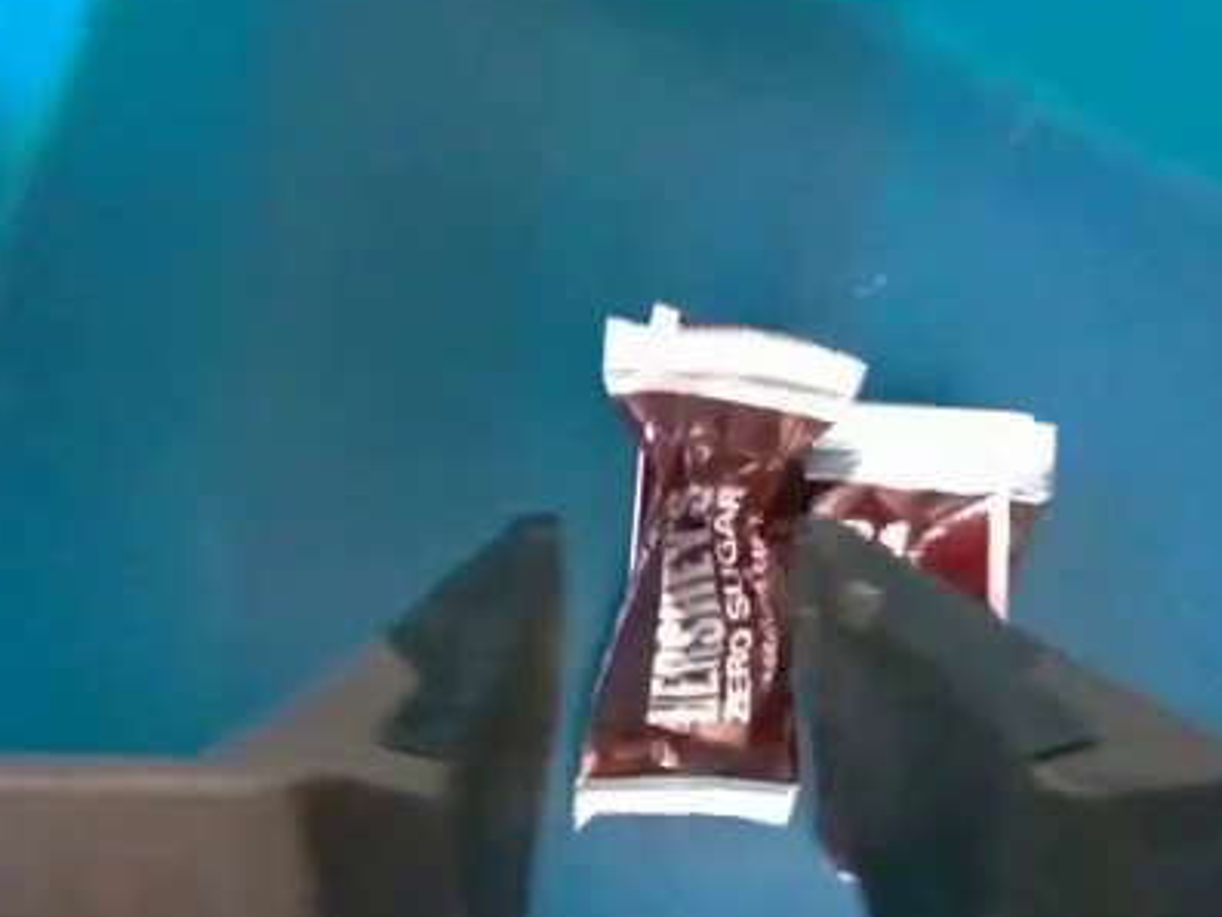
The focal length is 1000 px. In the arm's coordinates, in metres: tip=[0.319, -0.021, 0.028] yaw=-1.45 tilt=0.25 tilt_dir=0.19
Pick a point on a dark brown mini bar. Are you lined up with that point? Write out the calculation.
Dark brown mini bar: at (691, 586)
Spot straight below the gripper: (682, 539)
Gap right in the image ≈ 0.001 m
Gap up in the image ≈ -0.006 m
Image right, in the arm's axes = (cos(yaw), sin(yaw)) = (cos(-1.45), sin(-1.45)) = (0.121, -0.993)
Image up, in the arm's axes = (-sin(yaw), cos(yaw)) = (0.993, 0.121)
Move = gap right × image right + gap up × image up = 0.001 × (0.121, -0.993) + (-0.006) × (0.993, 0.121) = (-0.006, -0.002) m
Goal = tip + move = (0.319, -0.021) + (-0.006, -0.002) = (0.313, -0.023) m
Distance to move = √((-0.006)² + (-0.002)²) = 0.006 m
Lined up (within 0.02 m)? 0.006 < 0.02, so yes
